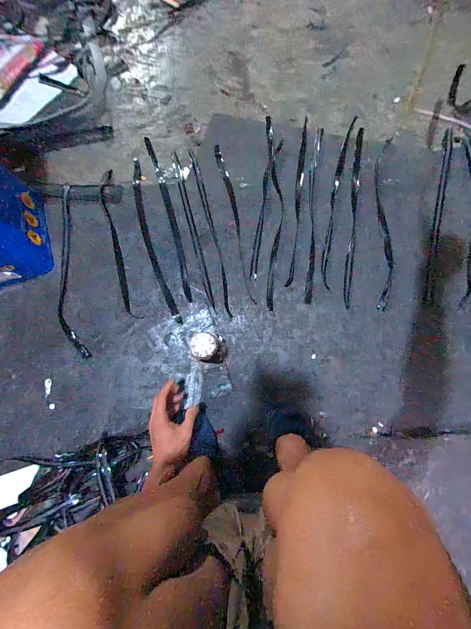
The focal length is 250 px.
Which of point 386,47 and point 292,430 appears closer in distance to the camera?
point 292,430

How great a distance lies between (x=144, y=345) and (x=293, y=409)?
38.6 cm

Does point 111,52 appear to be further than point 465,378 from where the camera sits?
Yes

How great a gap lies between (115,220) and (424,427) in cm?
88.3

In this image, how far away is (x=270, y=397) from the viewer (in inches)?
23.45

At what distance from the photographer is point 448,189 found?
2.025 ft

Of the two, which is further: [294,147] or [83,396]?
[294,147]

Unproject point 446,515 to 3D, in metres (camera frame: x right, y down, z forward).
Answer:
(0.446, 0.424, 0.525)

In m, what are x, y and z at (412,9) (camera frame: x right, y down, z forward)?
(0.513, -0.884, 0.722)

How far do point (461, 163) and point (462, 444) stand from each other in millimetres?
650

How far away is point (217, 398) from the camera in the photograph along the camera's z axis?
0.59 metres

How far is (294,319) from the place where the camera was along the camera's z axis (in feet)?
2.01

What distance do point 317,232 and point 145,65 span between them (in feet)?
2.40

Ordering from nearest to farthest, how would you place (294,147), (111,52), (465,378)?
(465,378) < (294,147) < (111,52)

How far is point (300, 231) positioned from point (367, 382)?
400 mm

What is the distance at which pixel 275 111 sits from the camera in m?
0.71

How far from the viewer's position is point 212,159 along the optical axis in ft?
2.24

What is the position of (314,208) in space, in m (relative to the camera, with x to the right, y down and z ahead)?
(0.203, -0.272, 0.637)

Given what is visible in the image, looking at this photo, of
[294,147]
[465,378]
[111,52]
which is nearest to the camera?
[465,378]

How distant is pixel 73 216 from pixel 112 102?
383mm

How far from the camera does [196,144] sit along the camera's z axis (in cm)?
70.1

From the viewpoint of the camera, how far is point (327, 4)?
771 millimetres

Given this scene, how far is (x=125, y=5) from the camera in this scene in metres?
0.78
